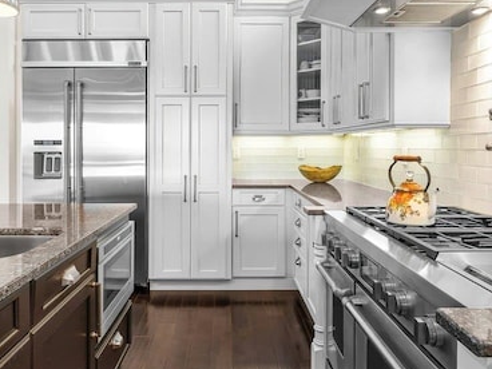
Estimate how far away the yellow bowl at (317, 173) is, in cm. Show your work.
Edge pixels: (298, 169), (341, 169)
Actual span ≈ 36.5 cm
Span in the image = 341 - 298 = 43 px
Focal length ≈ 470 px
Depth = focal length * actual span / span in the image = 470 * 36.5 / 43 = 399.0 cm
